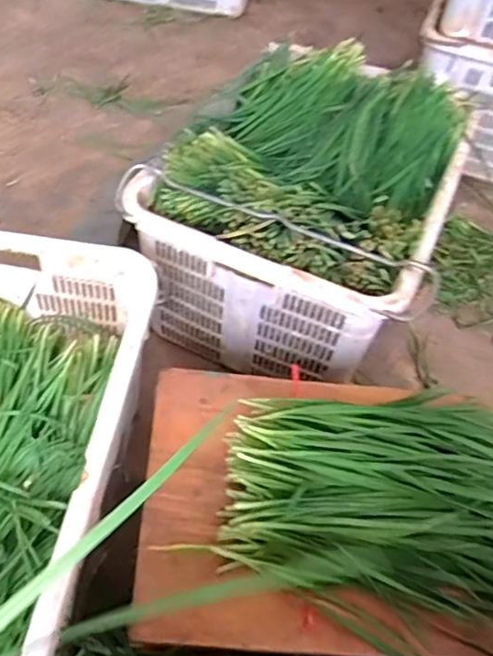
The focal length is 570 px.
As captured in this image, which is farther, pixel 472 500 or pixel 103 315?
pixel 103 315

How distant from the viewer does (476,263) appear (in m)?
1.318

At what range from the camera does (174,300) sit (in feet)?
3.249

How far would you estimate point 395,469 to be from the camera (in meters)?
0.658

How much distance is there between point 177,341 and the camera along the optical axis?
1090 mm

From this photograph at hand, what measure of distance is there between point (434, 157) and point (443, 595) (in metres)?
0.727

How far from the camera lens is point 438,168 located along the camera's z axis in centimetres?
102.5

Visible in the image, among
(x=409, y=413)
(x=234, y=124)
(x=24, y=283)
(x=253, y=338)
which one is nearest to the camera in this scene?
(x=409, y=413)

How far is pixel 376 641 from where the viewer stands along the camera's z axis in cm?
60.1

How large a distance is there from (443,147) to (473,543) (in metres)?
0.690

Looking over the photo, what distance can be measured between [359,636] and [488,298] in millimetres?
876

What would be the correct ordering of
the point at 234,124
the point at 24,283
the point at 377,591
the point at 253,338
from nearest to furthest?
the point at 377,591 < the point at 24,283 < the point at 253,338 < the point at 234,124

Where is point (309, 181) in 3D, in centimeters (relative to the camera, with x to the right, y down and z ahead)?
(10.5, -25.1, 96.7)

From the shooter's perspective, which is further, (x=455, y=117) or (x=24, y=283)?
(x=455, y=117)

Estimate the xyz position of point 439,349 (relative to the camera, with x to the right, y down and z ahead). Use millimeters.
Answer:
(390, 43, 1186)

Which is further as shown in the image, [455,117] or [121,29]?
[121,29]

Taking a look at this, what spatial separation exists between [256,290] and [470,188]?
0.897 metres

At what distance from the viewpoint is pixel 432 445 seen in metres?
0.710

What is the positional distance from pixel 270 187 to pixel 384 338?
0.442 m

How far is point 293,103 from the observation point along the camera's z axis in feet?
3.550

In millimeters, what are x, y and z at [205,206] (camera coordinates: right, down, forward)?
(-66, -195, 896)

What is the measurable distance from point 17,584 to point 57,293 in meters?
0.401

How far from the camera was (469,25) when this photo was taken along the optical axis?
1254 mm
